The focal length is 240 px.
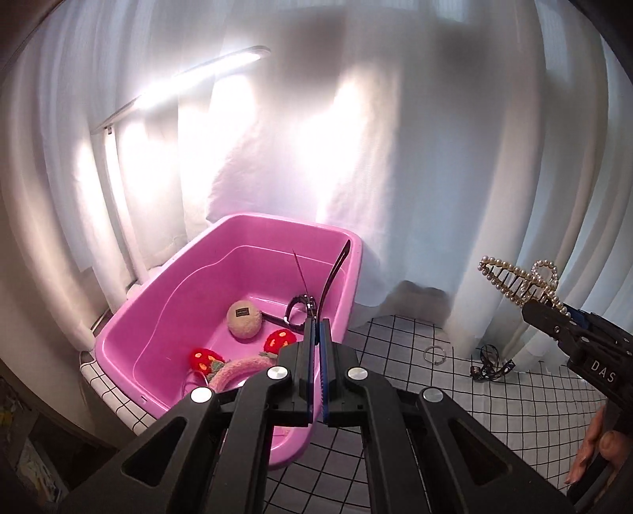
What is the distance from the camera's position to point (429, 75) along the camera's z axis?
222 mm

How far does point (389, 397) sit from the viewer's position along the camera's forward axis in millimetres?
62

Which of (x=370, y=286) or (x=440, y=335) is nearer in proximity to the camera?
(x=370, y=286)

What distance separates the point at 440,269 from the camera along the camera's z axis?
0.425 meters

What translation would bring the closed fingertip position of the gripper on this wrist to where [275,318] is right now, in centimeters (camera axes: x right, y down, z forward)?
(-8.1, 6.9, 32.7)

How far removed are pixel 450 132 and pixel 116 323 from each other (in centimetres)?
51.6

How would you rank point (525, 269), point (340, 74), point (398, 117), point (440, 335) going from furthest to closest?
point (440, 335)
point (525, 269)
point (340, 74)
point (398, 117)

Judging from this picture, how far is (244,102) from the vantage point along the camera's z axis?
30.2 centimetres

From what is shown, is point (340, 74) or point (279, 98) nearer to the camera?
point (340, 74)

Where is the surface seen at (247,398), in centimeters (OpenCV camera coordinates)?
(-2.1, 3.9, 6.1)

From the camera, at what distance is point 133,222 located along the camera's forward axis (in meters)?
0.410

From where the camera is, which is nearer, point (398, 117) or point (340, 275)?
point (398, 117)

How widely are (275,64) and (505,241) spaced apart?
1.438 ft

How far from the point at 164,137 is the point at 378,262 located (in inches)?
20.78

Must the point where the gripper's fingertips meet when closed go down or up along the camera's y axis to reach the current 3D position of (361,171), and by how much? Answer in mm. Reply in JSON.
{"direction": "up", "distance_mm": 165}

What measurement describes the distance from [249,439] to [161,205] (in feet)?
1.920

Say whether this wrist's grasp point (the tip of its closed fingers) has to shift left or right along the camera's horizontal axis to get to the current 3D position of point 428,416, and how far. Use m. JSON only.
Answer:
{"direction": "right", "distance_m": 0.031}

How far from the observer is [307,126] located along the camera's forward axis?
371 millimetres

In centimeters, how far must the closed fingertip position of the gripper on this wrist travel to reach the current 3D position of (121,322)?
24.5

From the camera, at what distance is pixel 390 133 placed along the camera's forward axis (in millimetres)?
260

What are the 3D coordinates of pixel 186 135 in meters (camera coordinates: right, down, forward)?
(-0.256, -0.252, 0.370)

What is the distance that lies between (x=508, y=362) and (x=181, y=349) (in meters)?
0.614

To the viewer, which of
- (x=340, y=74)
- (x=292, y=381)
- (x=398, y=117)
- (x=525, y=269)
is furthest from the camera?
(x=525, y=269)

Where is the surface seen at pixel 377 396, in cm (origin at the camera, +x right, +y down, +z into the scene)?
(1.8, 3.9, 6.3)

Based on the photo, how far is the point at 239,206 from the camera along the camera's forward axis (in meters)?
0.418

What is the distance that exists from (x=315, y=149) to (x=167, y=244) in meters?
0.436

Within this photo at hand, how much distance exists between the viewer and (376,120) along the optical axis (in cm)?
26.1
